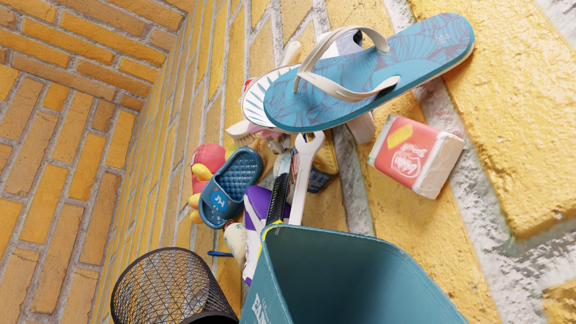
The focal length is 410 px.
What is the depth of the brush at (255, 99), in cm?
93.1
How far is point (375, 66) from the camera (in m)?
0.509
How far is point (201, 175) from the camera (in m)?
1.019
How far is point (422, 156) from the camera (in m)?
0.487
